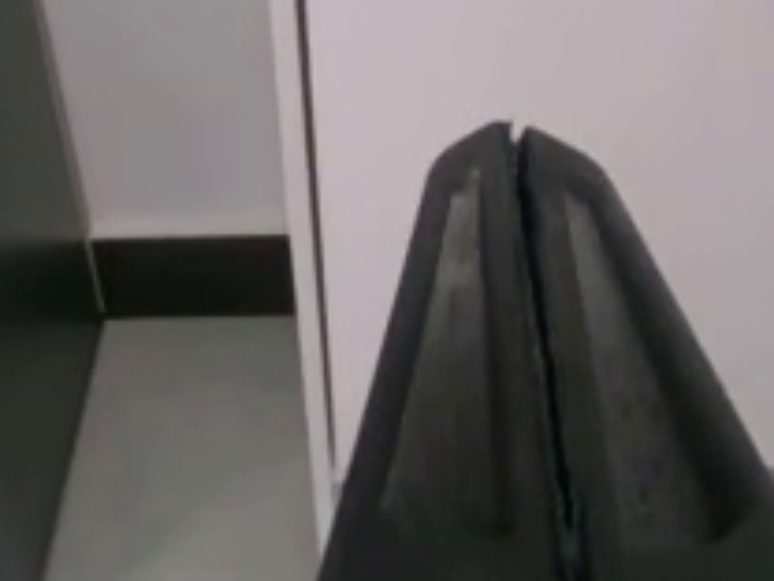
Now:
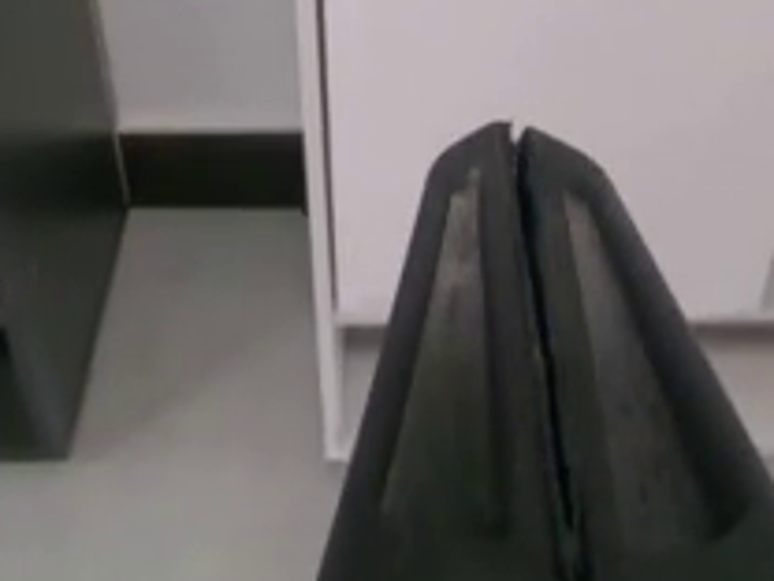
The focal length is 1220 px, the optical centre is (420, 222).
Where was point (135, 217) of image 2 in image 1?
[112, 330]
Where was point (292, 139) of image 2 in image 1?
[279, 242]
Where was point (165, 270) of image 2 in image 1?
[145, 391]
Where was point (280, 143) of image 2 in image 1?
[269, 247]
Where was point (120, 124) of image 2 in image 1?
[92, 229]
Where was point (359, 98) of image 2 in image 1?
[359, 240]
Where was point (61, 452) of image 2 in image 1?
out of view
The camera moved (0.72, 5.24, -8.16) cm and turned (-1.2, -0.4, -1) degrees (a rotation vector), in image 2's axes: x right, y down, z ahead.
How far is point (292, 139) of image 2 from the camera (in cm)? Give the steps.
Match in image 1: (279, 242)
Lens distortion: small
With the camera's turn undone = (279, 242) rotated by (1.2, 0.4, 1) degrees = (288, 214)
Disparity in y = 214 - 139 = 75 px
Pixels from centre = 214 - 222 = -8 px
Depth = (focal length * move down - pixels from centre * move ahead) / disparity = (1220 * 5.24 - (-8) * (-8.16)) / 75 = (6392.8 - 65.28) / 75 = 6327.52 / 75 = 84.4 cm
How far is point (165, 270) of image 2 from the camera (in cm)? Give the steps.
Match in image 1: (145, 391)
Lens distortion: small
With the camera's turn undone = (145, 391) rotated by (1.2, 0.4, 1) degrees = (152, 360)
Disparity in y = 360 - 270 = 90 px
Pixels from centre = 360 - 222 = 138 px
Depth = (focal length * move down - pixels from centre * move ahead) / disparity = (1220 * 5.24 - 138 * (-8.16)) / 90 = (6392.8 - (-1126.08)) / 90 = 7518.88 / 90 = 83.5 cm
